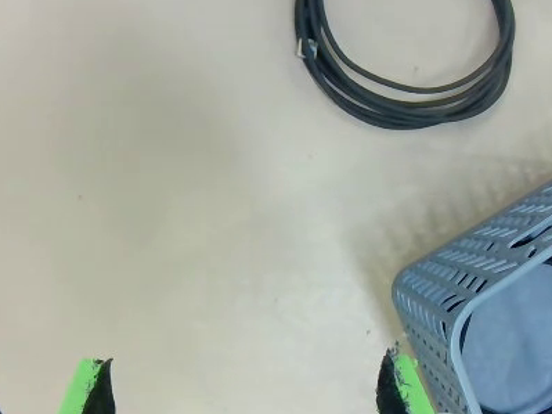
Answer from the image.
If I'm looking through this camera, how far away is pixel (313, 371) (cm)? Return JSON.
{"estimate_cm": 34.3}

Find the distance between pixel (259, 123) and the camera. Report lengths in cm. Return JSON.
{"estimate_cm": 33.0}

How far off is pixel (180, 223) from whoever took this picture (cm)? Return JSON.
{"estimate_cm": 32.8}

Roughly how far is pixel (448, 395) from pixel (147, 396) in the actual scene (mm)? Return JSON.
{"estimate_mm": 207}

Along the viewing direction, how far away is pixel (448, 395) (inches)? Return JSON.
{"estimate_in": 10.4}

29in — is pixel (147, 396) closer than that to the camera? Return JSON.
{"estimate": true}

